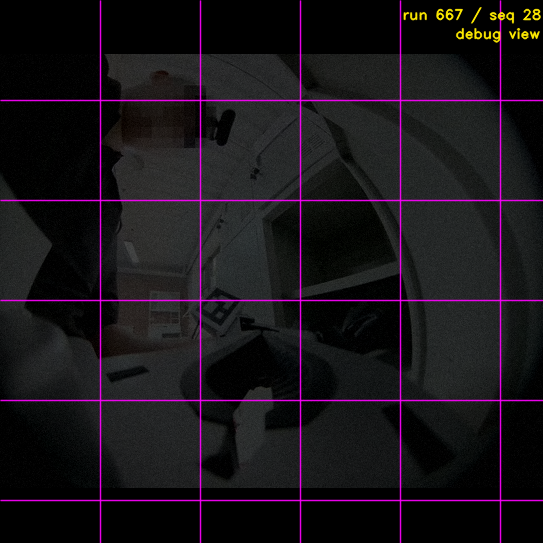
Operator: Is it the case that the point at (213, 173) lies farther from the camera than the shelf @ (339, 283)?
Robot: Yes
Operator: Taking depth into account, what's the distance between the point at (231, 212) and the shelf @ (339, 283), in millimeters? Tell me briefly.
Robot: It comes to 541 mm.
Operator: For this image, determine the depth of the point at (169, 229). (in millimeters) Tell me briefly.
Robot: About 2373 mm from the camera.
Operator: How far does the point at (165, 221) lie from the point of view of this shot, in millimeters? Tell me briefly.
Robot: Maybe 2110 mm.
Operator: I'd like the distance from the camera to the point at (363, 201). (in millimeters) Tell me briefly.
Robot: It's roughly 326 mm from the lens.
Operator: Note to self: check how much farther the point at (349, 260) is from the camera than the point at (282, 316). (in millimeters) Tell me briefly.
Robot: It's 239 mm deeper.
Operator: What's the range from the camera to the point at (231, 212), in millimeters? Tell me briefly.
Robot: Its depth is about 556 mm.
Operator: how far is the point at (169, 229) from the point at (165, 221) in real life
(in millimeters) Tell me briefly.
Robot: ~298 mm
